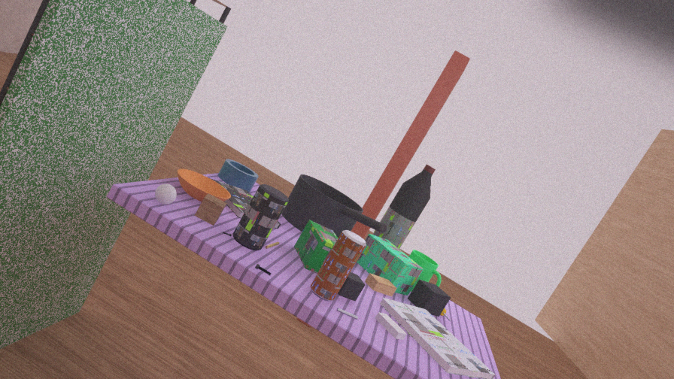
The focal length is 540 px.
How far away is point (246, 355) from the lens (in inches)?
83.50

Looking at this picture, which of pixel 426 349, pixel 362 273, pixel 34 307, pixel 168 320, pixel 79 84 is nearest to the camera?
pixel 426 349

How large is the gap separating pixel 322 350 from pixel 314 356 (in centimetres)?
10.7

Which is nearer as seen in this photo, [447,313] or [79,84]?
[79,84]

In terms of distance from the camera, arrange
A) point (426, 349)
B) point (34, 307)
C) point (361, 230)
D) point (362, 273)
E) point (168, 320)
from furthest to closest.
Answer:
point (361, 230), point (168, 320), point (34, 307), point (362, 273), point (426, 349)

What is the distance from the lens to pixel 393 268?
1344mm

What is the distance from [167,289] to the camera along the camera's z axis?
2272mm

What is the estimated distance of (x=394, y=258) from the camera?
1349 mm

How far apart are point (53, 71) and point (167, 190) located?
0.34 meters

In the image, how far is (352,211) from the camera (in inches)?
54.17

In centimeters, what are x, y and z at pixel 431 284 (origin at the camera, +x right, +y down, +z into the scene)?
(23.9, 24.1, 137.3)

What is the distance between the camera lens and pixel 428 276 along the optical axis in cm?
144.8

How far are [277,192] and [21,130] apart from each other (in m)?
0.53

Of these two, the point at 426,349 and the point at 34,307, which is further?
the point at 34,307

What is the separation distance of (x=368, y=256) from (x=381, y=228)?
0.526 feet

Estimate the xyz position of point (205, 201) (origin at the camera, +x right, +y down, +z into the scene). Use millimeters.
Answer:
(-262, 25, 1082)

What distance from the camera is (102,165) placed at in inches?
56.46

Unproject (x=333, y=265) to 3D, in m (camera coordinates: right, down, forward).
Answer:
(-0.006, 0.144, 1.023)

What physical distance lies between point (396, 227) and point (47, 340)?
3.540ft

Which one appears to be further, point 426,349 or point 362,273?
point 362,273

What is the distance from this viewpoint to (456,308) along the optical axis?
154.8 cm

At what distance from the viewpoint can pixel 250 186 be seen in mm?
1493

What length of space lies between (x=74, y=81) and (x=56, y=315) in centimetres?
86.1
